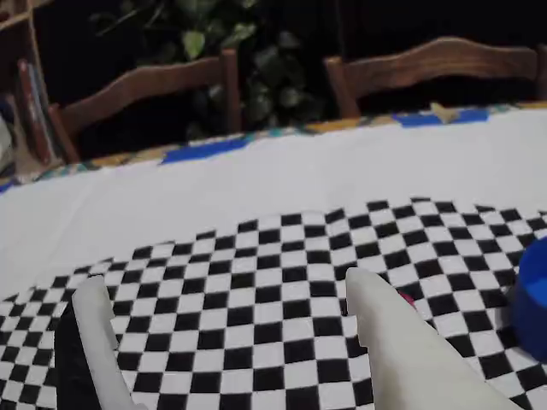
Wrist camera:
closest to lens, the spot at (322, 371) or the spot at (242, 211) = the spot at (322, 371)
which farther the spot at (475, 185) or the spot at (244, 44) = the spot at (244, 44)
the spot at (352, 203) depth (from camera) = 44.0 cm
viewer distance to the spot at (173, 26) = 92.9 cm
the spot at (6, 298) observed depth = 36.1 cm
